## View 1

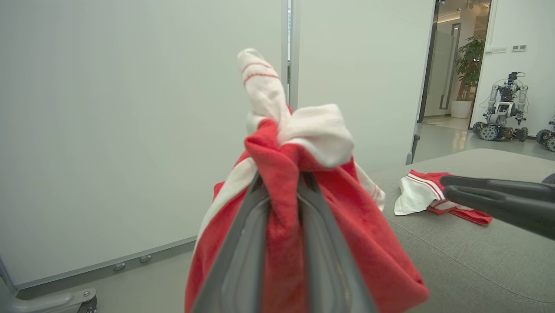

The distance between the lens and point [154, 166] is 0.709 metres.
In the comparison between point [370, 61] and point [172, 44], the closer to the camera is point [172, 44].
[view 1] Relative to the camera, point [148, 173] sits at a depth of 0.704 metres.
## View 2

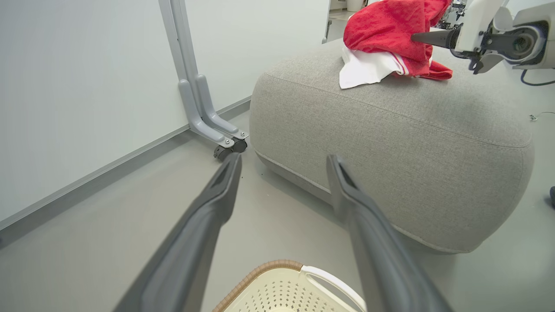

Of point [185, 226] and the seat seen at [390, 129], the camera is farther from the seat seen at [390, 129].
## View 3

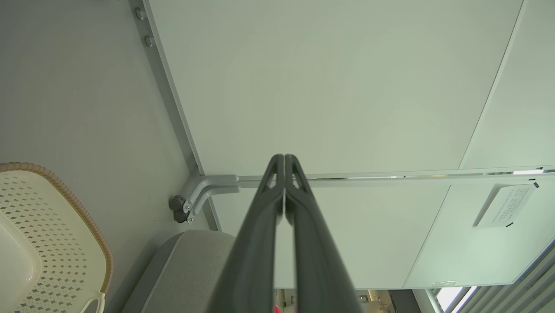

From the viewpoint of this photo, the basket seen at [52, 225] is 0.363 metres away.
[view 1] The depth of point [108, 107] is 0.607 metres.
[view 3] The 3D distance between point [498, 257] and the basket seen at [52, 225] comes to 2.036 metres.
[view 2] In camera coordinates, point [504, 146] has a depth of 0.293 metres.
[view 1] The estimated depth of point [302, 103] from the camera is 0.926 metres.
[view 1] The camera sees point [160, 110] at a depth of 0.678 metres.
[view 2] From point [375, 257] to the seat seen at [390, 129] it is 0.337 metres.
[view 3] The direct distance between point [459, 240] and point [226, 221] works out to 1.306 metres.
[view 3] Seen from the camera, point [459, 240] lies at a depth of 1.152 metres.
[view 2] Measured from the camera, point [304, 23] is 1.119 metres away.
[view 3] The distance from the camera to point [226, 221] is 1.161 metres.
